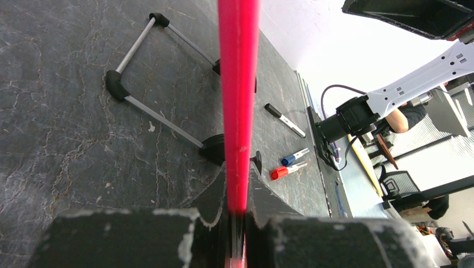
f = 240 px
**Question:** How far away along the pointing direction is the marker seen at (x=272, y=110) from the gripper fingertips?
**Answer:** Roughly 237 millimeters ahead of the tips.

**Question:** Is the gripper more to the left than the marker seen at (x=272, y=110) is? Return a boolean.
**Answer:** true

